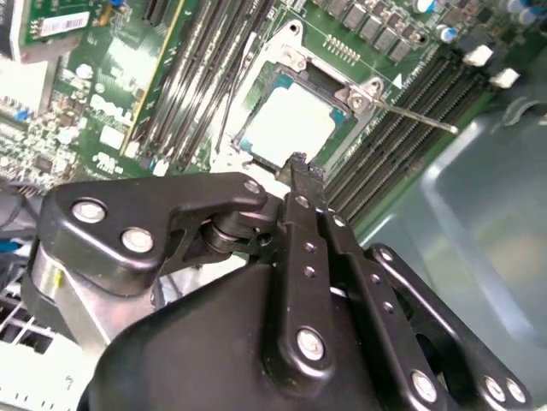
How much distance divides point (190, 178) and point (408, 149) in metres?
0.161

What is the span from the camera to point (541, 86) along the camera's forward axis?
172 millimetres

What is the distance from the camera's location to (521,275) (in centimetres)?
13.8

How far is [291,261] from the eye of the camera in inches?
3.25

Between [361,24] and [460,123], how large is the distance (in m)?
0.085

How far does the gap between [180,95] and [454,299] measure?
0.182 meters

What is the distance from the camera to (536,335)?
12.2 centimetres

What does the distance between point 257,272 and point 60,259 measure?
0.043 m

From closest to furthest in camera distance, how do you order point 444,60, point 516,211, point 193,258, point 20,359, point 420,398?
point 420,398, point 193,258, point 516,211, point 444,60, point 20,359

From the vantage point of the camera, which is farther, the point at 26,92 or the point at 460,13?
the point at 26,92

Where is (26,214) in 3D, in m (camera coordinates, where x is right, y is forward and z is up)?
(-0.185, 0.254, -0.008)

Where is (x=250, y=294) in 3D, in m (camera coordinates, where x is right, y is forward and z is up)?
(-0.005, 0.076, -0.020)

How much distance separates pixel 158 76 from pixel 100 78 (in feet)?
0.165

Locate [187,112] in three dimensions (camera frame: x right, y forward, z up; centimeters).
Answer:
(-5.1, 20.6, 5.5)

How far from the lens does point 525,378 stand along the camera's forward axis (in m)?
0.115

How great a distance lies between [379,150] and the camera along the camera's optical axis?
0.706ft

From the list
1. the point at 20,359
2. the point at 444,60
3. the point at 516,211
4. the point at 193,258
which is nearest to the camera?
the point at 193,258

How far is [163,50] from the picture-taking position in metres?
0.160

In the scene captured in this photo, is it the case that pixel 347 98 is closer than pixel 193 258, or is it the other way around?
pixel 193 258

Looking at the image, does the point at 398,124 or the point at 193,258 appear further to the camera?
the point at 398,124

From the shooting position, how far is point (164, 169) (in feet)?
0.698

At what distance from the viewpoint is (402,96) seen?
19.7 centimetres

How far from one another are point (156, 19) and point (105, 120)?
75 mm
